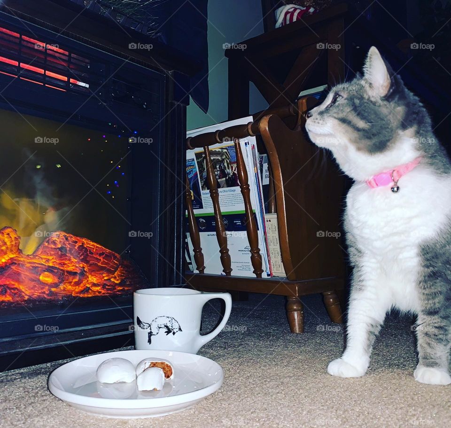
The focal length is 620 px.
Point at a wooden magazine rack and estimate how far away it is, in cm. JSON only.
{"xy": [293, 210], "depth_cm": 95.7}
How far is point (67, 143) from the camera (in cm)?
81.4
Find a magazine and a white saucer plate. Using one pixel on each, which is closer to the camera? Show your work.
Magazine: pixel (227, 202), depth: about 104.5 cm
White saucer plate: pixel (128, 395), depth: about 64.7 cm
Compare the depths: 64.7 < 104.5
Closer: white saucer plate
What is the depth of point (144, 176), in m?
0.888
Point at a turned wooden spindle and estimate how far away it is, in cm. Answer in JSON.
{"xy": [248, 212], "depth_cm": 99.5}
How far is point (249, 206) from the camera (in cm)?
99.7
